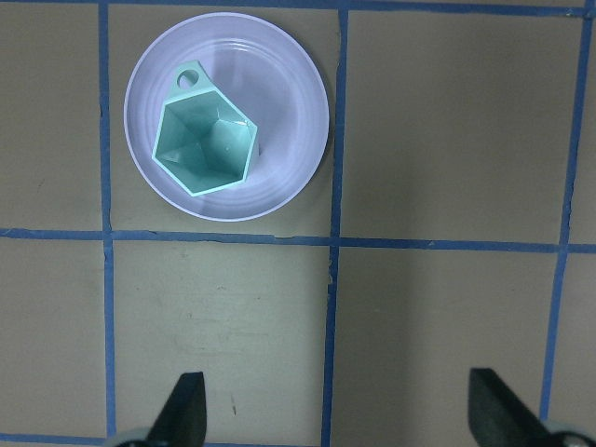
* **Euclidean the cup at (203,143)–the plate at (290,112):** 93mm
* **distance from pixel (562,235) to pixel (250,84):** 360mm
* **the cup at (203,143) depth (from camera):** 438mm
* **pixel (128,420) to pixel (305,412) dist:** 200mm
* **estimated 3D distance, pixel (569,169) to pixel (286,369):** 364mm
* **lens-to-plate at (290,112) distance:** 436mm
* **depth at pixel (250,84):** 434mm
